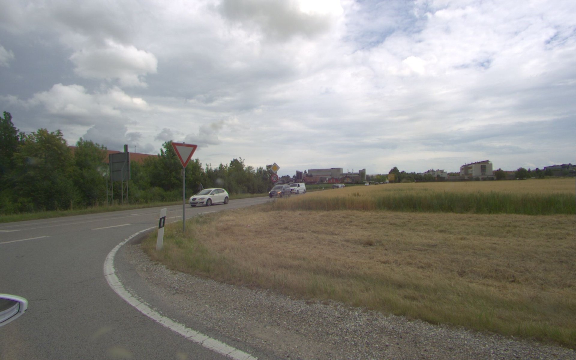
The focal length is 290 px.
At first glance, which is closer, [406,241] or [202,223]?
[406,241]

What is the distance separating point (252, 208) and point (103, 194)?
2056 centimetres

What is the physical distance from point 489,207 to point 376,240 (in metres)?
9.91

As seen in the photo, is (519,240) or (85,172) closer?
(519,240)

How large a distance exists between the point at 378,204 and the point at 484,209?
198 inches

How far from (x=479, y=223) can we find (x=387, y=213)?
4277mm

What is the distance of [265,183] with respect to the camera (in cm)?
6548

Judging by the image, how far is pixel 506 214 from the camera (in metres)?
13.5

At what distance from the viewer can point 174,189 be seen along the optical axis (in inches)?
1611

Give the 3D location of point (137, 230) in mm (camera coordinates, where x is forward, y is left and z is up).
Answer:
(10336, 5292, -1507)

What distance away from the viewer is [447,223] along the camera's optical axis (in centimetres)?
1149

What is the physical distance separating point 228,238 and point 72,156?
2775 centimetres

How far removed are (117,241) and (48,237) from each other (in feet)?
8.70

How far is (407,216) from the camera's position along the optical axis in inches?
523

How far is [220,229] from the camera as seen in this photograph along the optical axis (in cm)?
1042

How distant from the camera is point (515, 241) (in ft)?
26.6

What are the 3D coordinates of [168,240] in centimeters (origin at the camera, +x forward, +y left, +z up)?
(771, 313, -138)

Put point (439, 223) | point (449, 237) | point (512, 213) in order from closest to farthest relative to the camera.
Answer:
point (449, 237), point (439, 223), point (512, 213)

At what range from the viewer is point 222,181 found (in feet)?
165

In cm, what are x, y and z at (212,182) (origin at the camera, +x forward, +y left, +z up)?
(4789, 1230, 52)

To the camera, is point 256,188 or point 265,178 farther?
point 265,178

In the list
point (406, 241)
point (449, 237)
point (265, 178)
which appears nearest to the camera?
point (406, 241)

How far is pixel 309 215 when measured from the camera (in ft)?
46.8
